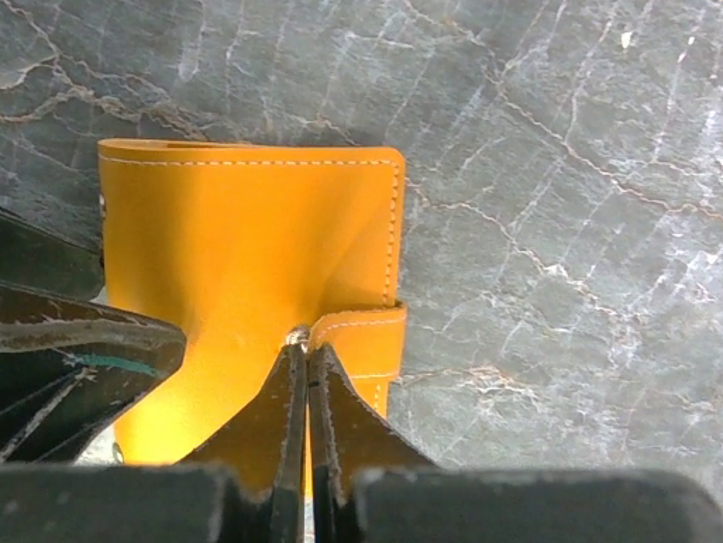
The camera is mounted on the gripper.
### Which has the larger depth value, the spot at pixel (489, 99) or the spot at pixel (479, 449)?
The spot at pixel (479, 449)

### Depth-wise, the spot at pixel (354, 220) or the spot at pixel (543, 323): which comes first?
The spot at pixel (354, 220)

### i need the depth for the spot at pixel (718, 261)
A rough figure will do.
Approximately 21 cm

### Taking depth into account, what's the distance between the spot at pixel (543, 323) and the spot at pixel (451, 367)? A rough figure will do.
Approximately 3 cm

### Camera distance of the spot at pixel (174, 361)? A rough figure will do.
Approximately 14 cm

